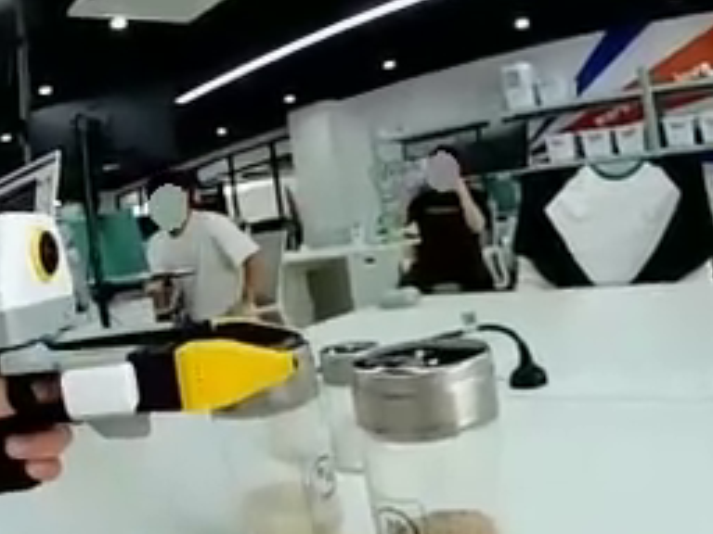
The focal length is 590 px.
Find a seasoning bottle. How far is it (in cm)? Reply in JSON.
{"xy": [427, 396], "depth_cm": 19.3}
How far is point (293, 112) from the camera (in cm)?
566.8
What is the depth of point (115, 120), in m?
1.98
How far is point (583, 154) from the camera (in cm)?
497.7
